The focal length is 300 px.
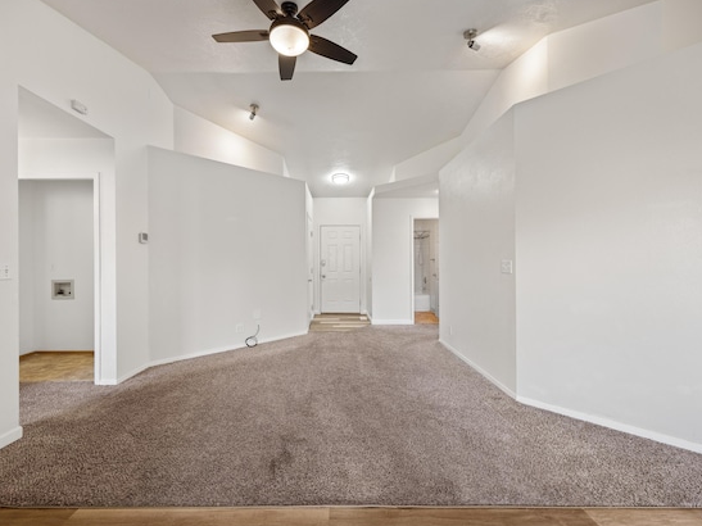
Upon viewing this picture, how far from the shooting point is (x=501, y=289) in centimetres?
283

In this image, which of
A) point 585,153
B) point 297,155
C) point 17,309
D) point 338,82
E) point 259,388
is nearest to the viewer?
point 17,309

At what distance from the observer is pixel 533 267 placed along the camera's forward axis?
2535mm

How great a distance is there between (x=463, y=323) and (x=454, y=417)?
59.5 inches

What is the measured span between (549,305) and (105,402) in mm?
3687

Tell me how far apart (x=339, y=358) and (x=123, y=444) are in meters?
2.25

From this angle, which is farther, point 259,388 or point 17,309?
point 259,388

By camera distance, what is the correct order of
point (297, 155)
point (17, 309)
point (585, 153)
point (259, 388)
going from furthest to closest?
point (297, 155) > point (259, 388) > point (585, 153) > point (17, 309)

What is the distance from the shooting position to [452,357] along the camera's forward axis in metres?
3.77

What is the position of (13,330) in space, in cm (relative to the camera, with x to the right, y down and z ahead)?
(-222, 44, 190)

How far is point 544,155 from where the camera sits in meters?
2.45

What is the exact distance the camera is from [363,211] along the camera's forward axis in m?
7.31

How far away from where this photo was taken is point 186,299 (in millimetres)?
3569

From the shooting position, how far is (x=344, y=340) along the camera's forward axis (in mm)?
4611

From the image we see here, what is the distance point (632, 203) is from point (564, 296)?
2.51ft

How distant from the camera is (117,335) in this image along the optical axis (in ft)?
9.28

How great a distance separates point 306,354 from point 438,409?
189 cm

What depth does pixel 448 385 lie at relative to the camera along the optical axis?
2.90 metres

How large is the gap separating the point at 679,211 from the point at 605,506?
5.84 ft

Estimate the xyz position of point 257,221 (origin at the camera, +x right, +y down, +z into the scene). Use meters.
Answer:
(-1.34, -0.59, 4.23)

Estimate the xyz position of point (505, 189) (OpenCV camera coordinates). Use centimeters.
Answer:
(134, -65, 272)

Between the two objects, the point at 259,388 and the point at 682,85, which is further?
the point at 259,388

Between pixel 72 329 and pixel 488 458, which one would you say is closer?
pixel 488 458
